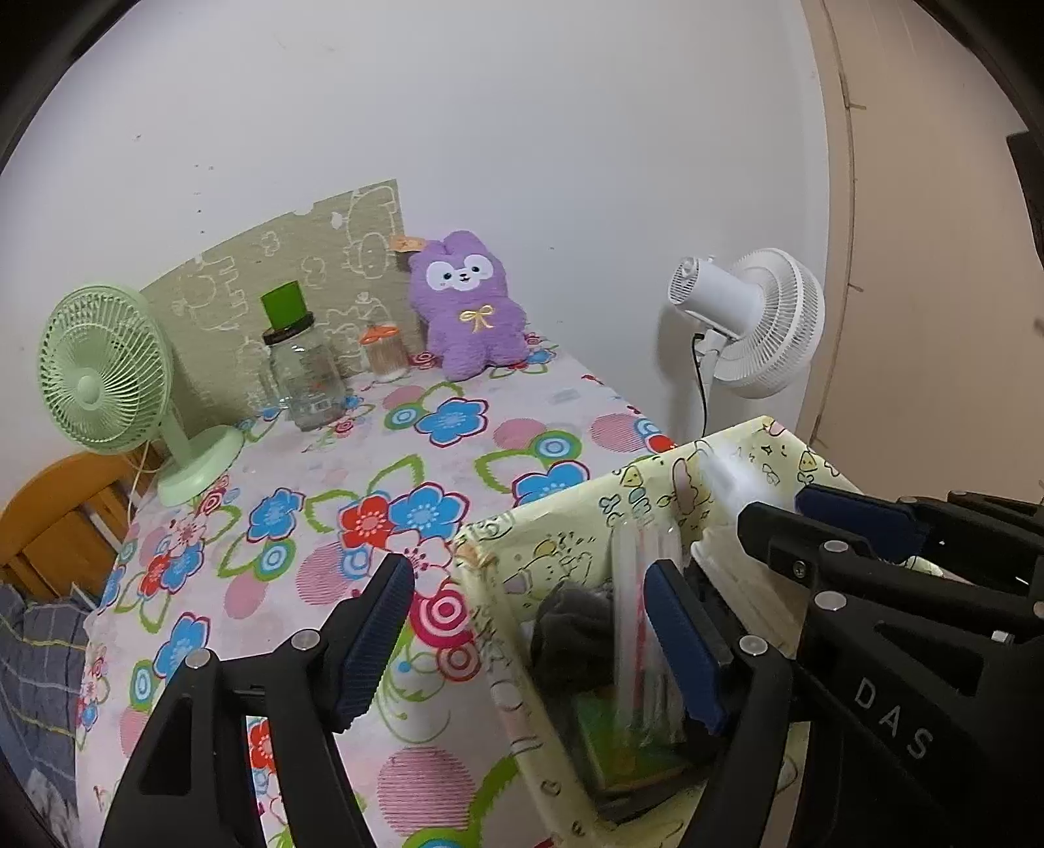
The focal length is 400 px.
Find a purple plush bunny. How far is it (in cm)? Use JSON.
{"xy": [466, 302], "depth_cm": 48.1}
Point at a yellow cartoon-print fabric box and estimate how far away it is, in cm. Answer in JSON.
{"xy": [627, 497], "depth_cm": 19.2}
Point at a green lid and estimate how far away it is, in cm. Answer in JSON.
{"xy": [285, 306], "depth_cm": 38.6}
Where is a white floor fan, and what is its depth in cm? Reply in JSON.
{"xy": [764, 321], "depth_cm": 55.6}
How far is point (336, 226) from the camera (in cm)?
45.9
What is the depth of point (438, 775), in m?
0.163
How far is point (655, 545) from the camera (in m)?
0.173
